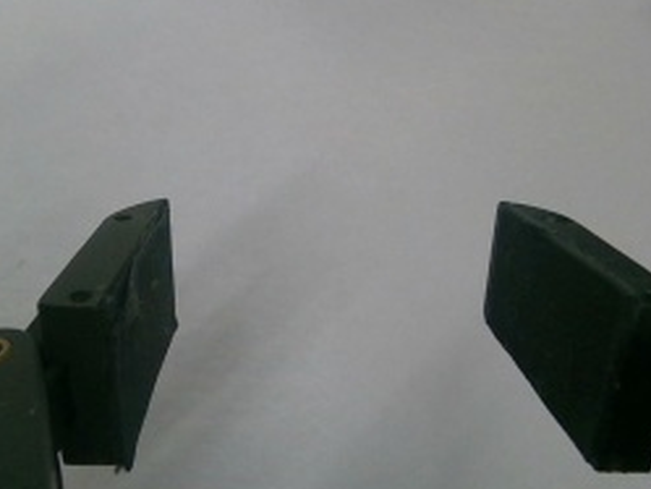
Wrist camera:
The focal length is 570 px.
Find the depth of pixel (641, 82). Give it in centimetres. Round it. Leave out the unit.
25
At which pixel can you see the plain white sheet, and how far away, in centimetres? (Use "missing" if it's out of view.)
(309, 79), 19 centimeters
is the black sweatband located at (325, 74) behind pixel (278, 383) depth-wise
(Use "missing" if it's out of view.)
missing
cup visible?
No.
